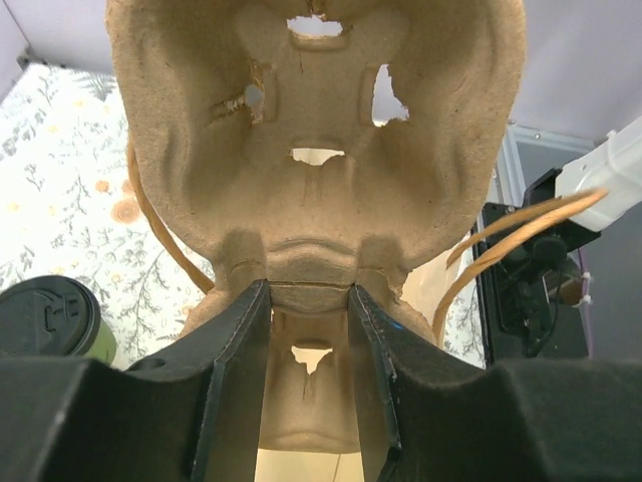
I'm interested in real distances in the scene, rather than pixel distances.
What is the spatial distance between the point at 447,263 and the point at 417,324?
0.372 metres

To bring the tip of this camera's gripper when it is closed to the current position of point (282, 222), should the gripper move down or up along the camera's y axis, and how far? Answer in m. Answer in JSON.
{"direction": "up", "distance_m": 0.026}

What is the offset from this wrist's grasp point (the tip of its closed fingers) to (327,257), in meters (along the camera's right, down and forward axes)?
(0.006, -0.014, -0.013)

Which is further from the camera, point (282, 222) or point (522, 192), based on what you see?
point (522, 192)

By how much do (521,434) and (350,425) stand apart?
0.491 ft

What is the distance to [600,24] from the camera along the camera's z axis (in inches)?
20.66

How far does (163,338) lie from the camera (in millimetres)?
437

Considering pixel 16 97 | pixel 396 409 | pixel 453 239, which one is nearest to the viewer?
pixel 396 409

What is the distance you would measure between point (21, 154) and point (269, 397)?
1.844 feet

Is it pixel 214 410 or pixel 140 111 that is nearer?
pixel 214 410

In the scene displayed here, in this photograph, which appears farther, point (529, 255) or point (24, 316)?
point (529, 255)

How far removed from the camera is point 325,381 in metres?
0.169

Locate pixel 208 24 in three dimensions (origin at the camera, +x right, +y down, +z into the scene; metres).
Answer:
(-0.031, -0.064, 0.114)

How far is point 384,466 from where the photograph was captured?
0.075 m

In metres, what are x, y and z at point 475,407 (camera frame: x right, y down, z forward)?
(0.017, 0.017, 0.041)

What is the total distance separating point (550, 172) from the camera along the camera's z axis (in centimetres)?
44.0

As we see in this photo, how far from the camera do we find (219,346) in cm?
8.5

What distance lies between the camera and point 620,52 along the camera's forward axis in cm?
55.2

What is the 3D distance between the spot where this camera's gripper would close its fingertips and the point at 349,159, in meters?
0.053

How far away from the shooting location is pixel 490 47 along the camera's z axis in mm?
96

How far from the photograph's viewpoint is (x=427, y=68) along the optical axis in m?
0.118

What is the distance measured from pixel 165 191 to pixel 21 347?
277mm

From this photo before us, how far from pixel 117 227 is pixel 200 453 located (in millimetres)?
494

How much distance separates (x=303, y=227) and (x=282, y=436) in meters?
0.094

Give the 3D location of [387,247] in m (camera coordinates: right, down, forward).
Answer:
(0.026, 0.001, 0.138)

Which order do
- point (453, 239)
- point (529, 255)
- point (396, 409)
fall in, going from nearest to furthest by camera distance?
point (396, 409) → point (453, 239) → point (529, 255)

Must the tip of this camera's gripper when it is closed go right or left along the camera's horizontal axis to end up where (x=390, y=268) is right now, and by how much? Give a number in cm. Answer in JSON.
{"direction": "right", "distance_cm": 2.9}
